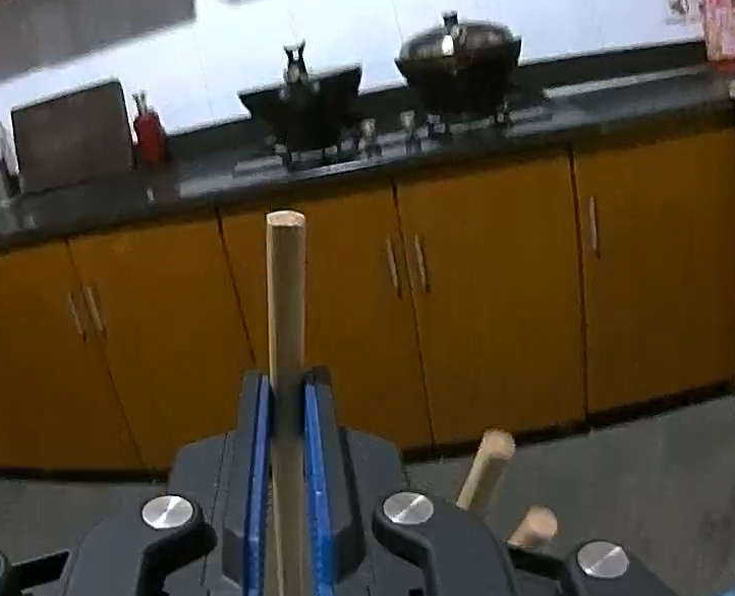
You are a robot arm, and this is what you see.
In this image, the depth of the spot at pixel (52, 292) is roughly 1.39 meters.
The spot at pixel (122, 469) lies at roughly 1.61 meters from the camera.
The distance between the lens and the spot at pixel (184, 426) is 1.52 meters.
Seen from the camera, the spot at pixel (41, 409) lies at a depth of 1.53 meters.
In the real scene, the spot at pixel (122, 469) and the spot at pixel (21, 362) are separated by 0.41 meters, point to point.
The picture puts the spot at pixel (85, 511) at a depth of 1.50 meters.
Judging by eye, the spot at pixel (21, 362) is 1.48 meters from the camera.
